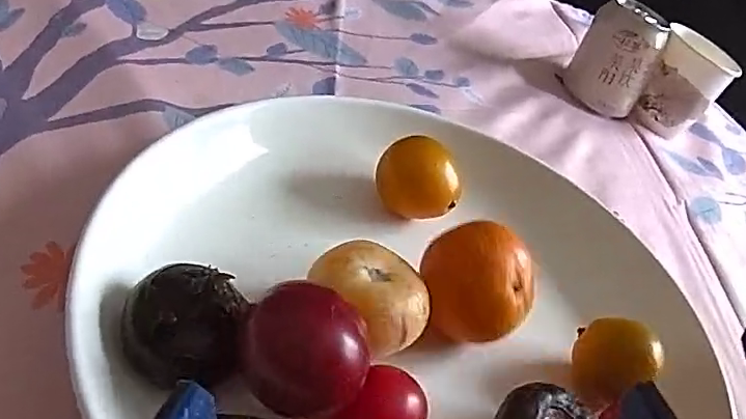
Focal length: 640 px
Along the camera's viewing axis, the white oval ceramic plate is 10 inches out.
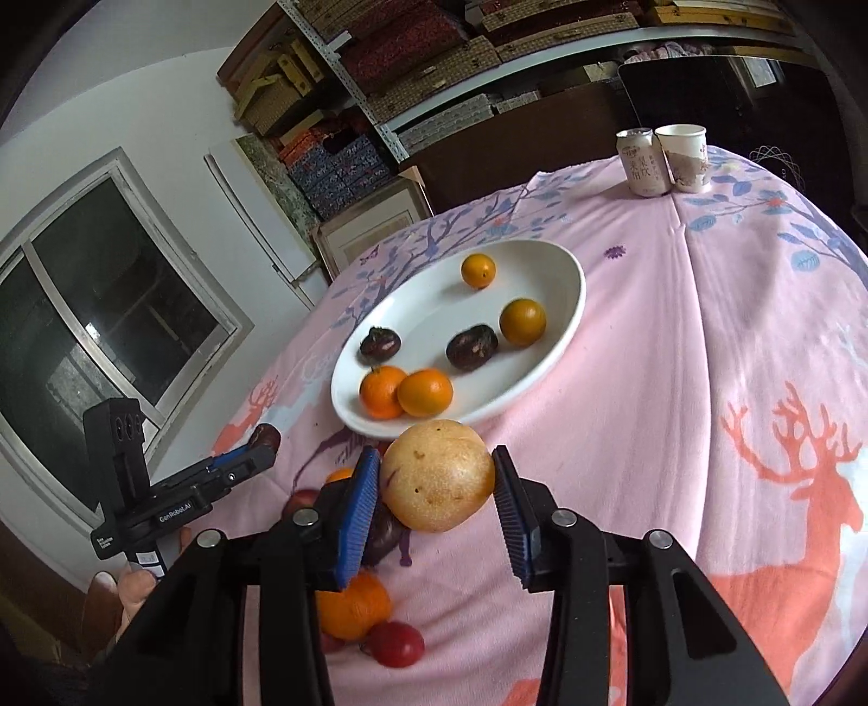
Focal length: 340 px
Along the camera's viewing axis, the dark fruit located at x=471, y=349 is 10 inches out.
